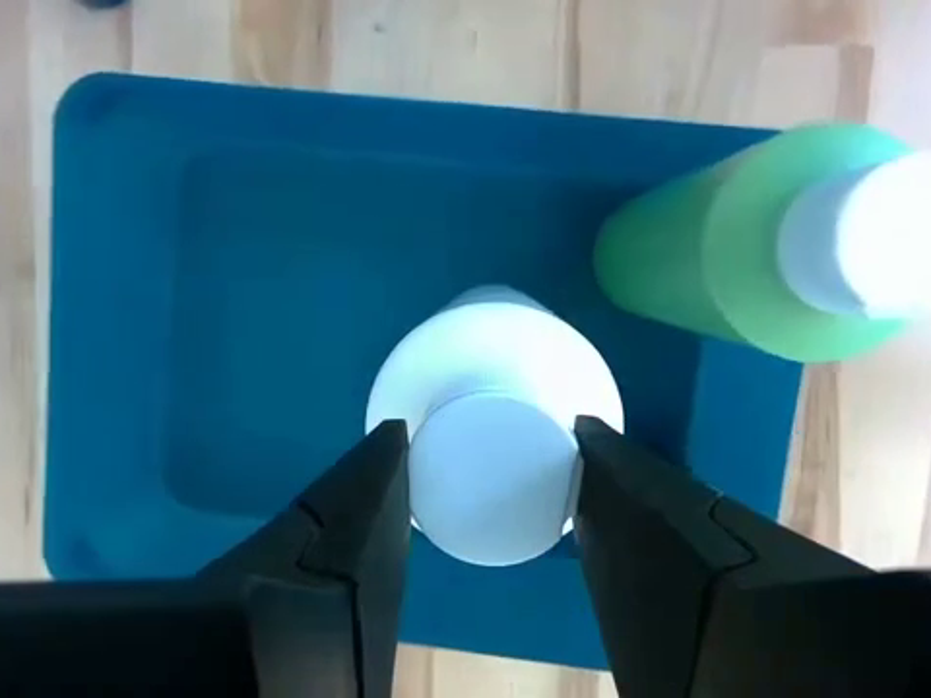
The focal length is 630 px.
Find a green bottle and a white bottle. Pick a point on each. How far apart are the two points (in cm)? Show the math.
Green bottle: at (829, 239), depth ≈ 10.5 cm
White bottle: at (485, 342), depth ≈ 11.4 cm
Offset across the image ≈ 6.0 cm
Depth offset = 11.4 - 10.5 = 0.9 cm
Distance = √(offset across the image² + depth offset²) = √(6.0² + 0.9²) = 6.1 cm
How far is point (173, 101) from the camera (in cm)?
22.1
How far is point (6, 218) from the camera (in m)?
0.282
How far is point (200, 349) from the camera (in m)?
0.283
